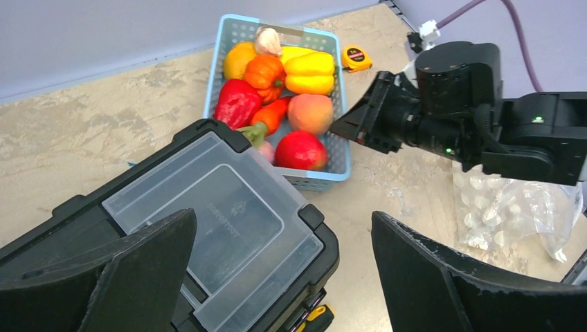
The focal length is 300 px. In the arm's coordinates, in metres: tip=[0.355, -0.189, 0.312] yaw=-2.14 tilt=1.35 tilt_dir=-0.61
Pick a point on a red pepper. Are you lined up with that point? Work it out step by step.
Red pepper: pixel (239, 105)
Spot straight below the gripper: (264, 257)
Offset right in the picture: about -0.039 m
Offset up in the picture: about 0.248 m
Picture right, in the arm's axes = (cos(yaw), sin(yaw)) = (cos(-2.14), sin(-2.14)) = (-0.539, -0.842)
Picture up, in the arm's axes = (-sin(yaw), cos(yaw)) = (0.842, -0.539)
Move = offset right * picture right + offset up * picture up = -0.039 * (-0.539, -0.842) + 0.248 * (0.842, -0.539) = (0.230, -0.101) m
Goal = tip + move = (0.355, -0.189) + (0.230, -0.101) = (0.585, -0.290) m
Distance to move = sqrt(0.230^2 + (-0.101)^2) = 0.251 m
Lined up (within 0.02 m)? 0.251 >= 0.02, so no
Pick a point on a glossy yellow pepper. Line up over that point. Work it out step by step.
Glossy yellow pepper: pixel (309, 68)
Spot straight below the gripper: (264, 257)
Offset right in the picture: about 0.066 m
Offset up in the picture: about 0.327 m
Picture right, in the arm's axes = (cos(yaw), sin(yaw)) = (cos(-2.14), sin(-2.14)) = (-0.539, -0.842)
Picture up, in the arm's axes = (-sin(yaw), cos(yaw)) = (0.842, -0.539)
Move = offset right * picture right + offset up * picture up = 0.066 * (-0.539, -0.842) + 0.327 * (0.842, -0.539) = (0.240, -0.232) m
Goal = tip + move = (0.355, -0.189) + (0.240, -0.232) = (0.595, -0.421) m
Distance to move = sqrt(0.240^2 + (-0.232)^2) = 0.334 m
Already lined up (within 0.02 m)? 0.334 >= 0.02, so no
